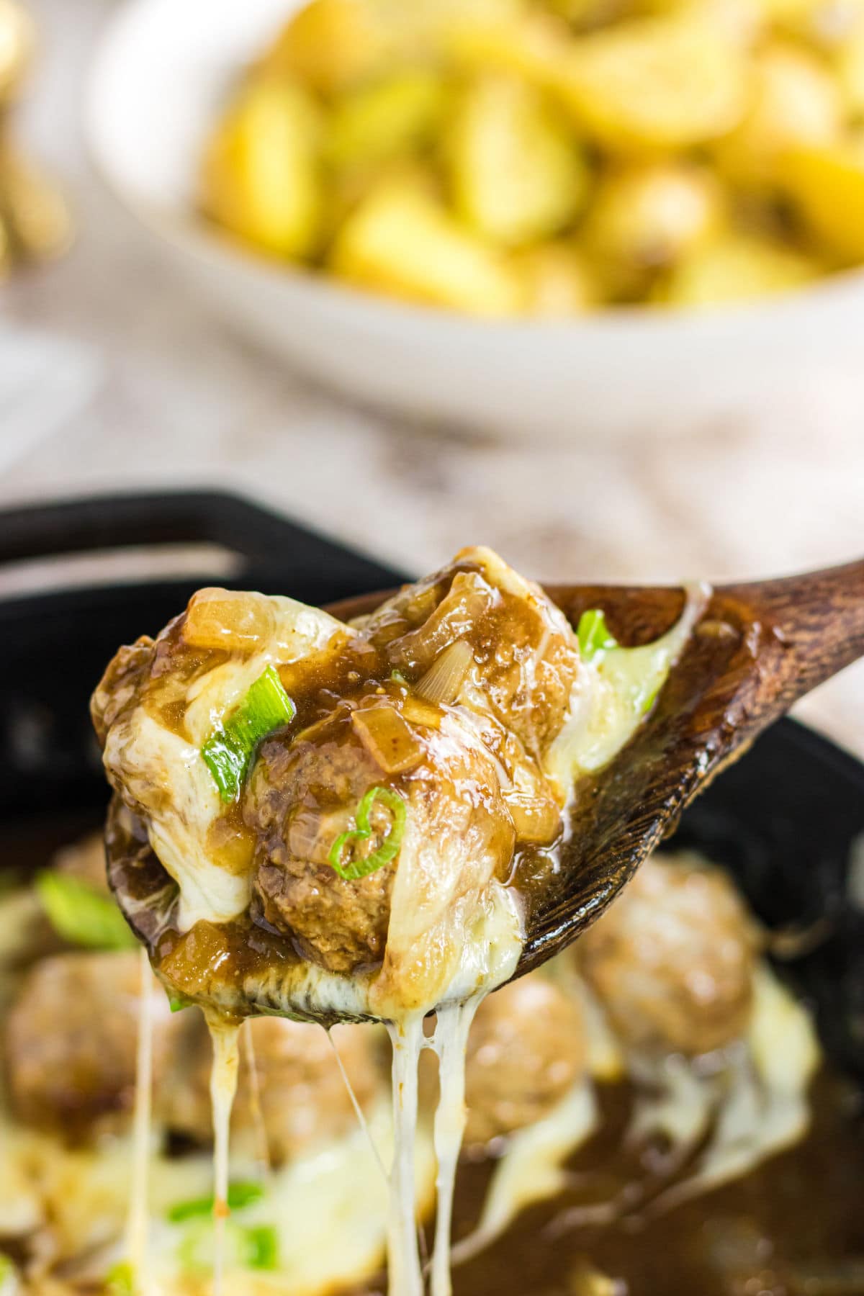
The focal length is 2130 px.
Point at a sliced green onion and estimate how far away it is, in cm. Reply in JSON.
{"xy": [246, 732], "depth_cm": 29.0}
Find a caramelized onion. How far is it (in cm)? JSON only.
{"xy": [227, 621], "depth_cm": 29.5}
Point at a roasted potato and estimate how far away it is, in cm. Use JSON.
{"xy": [423, 253], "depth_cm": 47.9}
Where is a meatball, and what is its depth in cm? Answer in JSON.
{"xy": [329, 805], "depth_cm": 28.1}
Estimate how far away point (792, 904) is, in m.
0.427
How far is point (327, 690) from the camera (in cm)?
29.4
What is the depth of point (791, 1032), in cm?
42.3
